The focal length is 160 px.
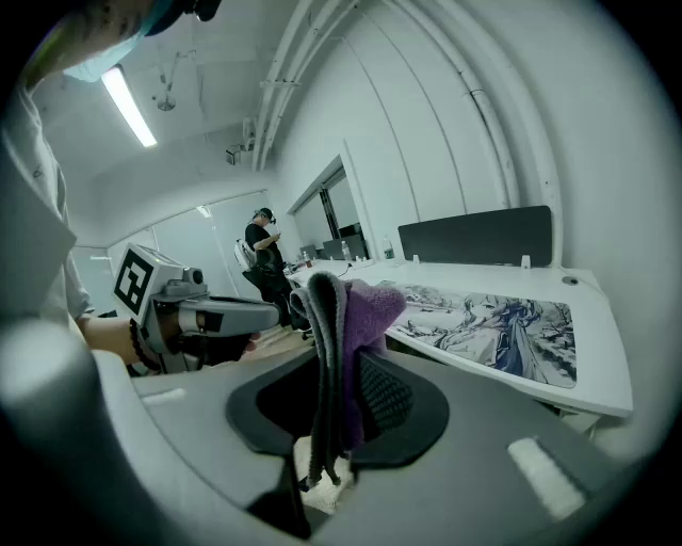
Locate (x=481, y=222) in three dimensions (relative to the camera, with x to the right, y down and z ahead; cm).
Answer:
(62.8, -19.9, 57.9)

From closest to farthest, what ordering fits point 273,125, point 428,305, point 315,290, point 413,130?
point 315,290 < point 428,305 < point 413,130 < point 273,125

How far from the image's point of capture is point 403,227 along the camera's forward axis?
963 mm

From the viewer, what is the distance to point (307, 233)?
294.7 centimetres

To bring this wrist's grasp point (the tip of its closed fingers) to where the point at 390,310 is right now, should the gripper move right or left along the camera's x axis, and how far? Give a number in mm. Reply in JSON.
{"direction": "right", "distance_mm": 42}

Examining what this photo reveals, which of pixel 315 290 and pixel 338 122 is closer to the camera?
pixel 315 290

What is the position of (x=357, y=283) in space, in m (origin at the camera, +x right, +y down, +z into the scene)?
(0.011, 0.012, 0.113)

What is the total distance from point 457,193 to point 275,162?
3.30 m

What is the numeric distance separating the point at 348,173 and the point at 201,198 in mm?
2905

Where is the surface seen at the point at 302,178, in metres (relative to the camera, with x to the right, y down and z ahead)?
(-0.562, -1.246, 2.086)

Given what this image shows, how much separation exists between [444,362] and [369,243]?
1205mm

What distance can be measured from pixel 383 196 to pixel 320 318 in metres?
1.23

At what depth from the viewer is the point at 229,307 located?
0.427 ft

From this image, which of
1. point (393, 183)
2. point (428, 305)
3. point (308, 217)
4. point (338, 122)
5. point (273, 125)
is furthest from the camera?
point (308, 217)

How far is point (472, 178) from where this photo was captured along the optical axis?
2.035ft

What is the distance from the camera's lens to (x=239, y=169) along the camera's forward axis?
262.2 centimetres

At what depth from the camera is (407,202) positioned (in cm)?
99.5

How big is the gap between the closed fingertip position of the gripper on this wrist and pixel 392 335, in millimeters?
421

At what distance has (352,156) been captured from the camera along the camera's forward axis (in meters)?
1.22

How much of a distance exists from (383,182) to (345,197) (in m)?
0.79

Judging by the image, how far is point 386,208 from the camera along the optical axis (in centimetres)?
116.2

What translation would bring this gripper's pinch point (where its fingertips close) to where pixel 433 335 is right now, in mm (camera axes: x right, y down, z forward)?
(257, 135, 280)

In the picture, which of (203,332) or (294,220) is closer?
(203,332)

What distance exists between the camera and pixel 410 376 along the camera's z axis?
0.06m

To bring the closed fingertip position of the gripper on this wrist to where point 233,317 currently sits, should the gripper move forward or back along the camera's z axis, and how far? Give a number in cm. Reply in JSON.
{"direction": "forward", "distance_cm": 2.5}

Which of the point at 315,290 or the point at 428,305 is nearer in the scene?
the point at 315,290

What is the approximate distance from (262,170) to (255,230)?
2032mm
